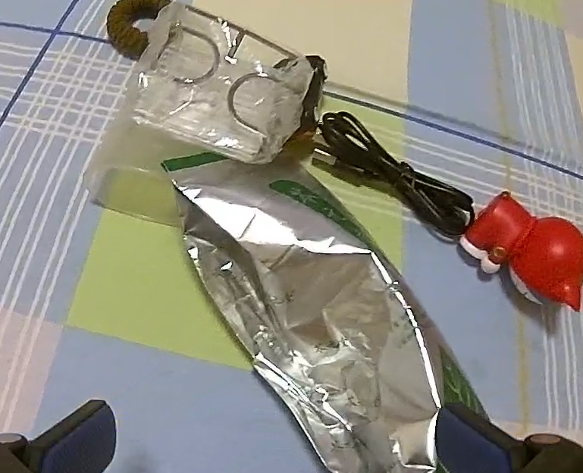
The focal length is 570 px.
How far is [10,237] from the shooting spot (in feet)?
0.793

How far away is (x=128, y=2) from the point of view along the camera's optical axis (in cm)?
31.4

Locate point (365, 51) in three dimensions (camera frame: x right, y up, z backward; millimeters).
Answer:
(49, 123, -360)

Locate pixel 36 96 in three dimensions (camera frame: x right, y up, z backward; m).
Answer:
(-0.140, 0.079, -0.285)

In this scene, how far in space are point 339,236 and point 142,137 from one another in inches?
3.88

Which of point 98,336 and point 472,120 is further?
point 472,120

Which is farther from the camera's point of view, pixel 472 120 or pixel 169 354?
pixel 472 120

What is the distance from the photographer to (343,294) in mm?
219

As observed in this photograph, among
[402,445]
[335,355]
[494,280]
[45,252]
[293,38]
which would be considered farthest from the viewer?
[293,38]

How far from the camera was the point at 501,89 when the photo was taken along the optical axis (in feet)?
1.236

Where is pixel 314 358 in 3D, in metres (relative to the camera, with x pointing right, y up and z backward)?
(0.009, -0.047, -0.218)

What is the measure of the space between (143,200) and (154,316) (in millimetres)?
54

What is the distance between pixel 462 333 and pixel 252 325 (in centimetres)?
11.2

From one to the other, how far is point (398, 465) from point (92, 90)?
0.246m

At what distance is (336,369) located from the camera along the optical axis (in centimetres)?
21.4

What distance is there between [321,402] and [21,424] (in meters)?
0.123

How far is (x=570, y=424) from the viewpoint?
0.260 metres

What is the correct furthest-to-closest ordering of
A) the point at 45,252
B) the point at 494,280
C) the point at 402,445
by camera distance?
1. the point at 494,280
2. the point at 45,252
3. the point at 402,445

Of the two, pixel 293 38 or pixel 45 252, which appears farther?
pixel 293 38

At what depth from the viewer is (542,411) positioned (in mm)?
261

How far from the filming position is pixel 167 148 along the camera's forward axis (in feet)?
0.806

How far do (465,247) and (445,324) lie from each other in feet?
0.143

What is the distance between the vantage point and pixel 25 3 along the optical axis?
318mm
